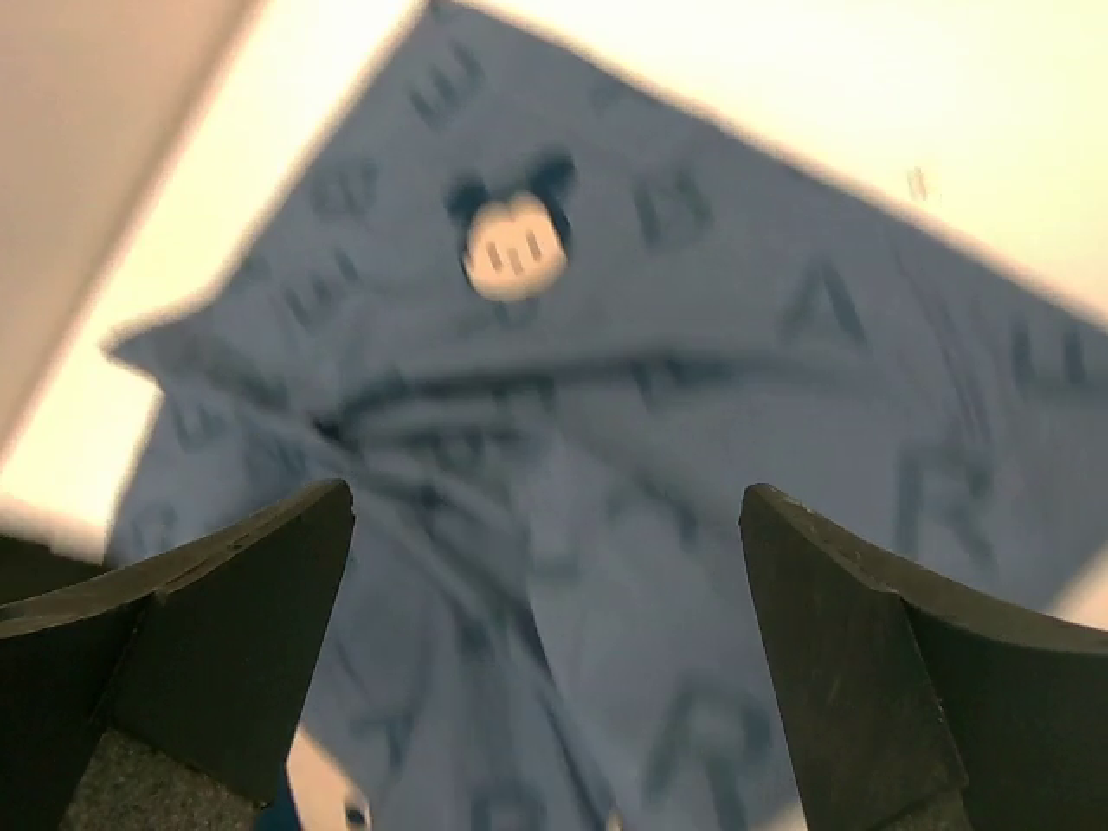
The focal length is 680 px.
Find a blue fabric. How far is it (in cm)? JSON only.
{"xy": [456, 665], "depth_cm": 39.7}
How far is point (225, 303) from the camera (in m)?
0.529
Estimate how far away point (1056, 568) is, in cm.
31.5
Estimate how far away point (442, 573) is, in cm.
40.8
